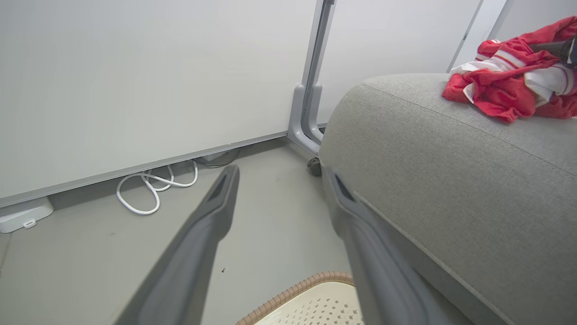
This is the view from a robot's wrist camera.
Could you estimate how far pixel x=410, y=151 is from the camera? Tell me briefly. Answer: It's 0.37 meters away.
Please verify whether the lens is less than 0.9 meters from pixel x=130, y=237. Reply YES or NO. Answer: YES.
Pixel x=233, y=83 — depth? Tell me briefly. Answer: Its depth is about 0.56 meters.
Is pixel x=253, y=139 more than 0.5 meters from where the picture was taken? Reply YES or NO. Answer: YES.
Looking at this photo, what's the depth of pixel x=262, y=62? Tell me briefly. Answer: Depth: 0.58 meters.
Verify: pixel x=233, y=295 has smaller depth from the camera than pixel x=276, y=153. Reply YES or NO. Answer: YES.
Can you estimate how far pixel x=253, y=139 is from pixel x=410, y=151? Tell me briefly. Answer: About 0.47 meters, straight-line.
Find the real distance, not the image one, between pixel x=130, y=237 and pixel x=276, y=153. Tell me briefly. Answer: That's roughly 0.48 meters.
